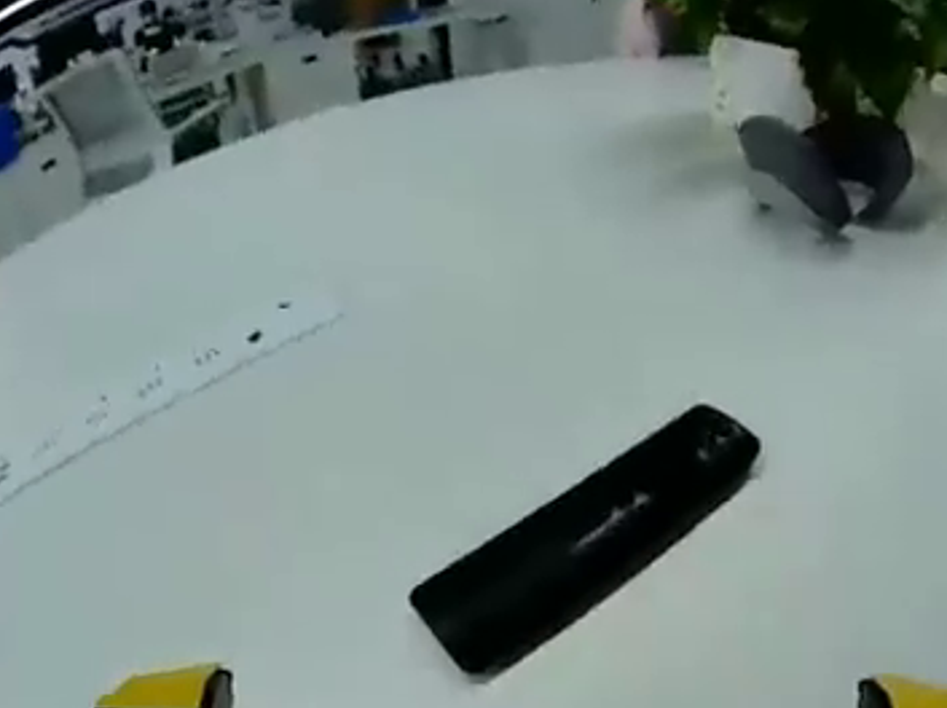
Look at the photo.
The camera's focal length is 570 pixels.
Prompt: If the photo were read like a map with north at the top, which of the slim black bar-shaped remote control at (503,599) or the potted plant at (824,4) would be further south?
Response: The slim black bar-shaped remote control

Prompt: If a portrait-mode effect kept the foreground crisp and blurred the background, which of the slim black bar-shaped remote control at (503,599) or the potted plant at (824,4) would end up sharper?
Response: The slim black bar-shaped remote control

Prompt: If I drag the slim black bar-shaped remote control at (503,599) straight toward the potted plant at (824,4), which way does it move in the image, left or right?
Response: Right

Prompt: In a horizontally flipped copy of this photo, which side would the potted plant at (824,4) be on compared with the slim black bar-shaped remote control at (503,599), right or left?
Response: Left

